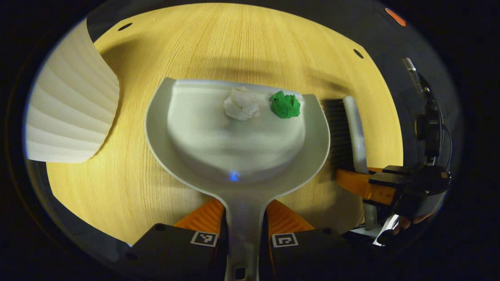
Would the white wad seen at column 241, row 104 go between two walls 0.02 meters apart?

No.

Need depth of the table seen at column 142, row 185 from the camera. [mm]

Depth: 144 millimeters.

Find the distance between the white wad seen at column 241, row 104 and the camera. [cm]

It's roughly 16.0 centimeters from the lens.

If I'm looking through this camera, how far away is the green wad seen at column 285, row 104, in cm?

Somewhere near 17.3 centimeters.

